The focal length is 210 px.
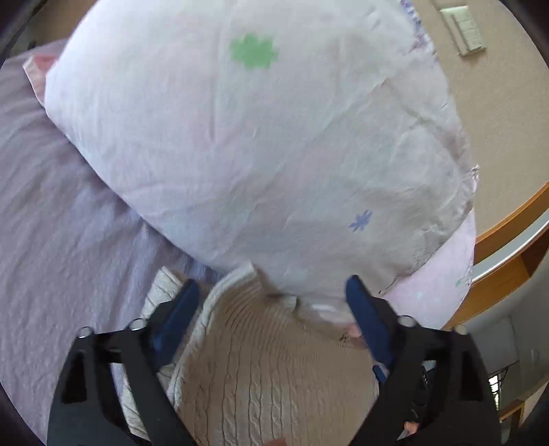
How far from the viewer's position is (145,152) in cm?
10.1

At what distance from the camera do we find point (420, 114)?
12.3cm

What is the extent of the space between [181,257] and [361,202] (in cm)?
15.2

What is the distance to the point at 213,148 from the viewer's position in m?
0.105

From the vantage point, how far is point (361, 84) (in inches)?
4.08

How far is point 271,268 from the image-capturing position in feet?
0.553

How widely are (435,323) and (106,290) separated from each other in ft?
2.065

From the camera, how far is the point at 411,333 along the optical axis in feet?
0.199

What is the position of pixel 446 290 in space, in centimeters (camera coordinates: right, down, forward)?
(37.4, 14.5, 32.4)

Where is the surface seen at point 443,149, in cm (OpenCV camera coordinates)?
(16.5, -7.1, 14.7)

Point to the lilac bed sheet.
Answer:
[62, 247]

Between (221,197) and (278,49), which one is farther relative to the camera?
(221,197)

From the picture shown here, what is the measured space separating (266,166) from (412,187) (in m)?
0.132

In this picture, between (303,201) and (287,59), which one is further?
(303,201)

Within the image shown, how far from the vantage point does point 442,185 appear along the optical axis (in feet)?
0.559

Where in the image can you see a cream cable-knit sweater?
(275,371)

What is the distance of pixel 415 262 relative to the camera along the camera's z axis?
246 millimetres

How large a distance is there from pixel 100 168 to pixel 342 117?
0.168 m
